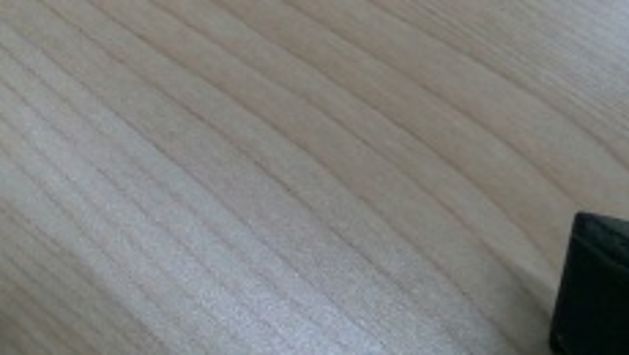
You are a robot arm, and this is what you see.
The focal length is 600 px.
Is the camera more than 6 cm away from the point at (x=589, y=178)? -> Yes
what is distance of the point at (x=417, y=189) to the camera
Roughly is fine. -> Roughly 11 cm
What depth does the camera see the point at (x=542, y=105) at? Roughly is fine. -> Roughly 13 cm
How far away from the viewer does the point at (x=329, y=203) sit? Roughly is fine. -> Roughly 11 cm
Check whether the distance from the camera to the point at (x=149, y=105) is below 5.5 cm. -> No
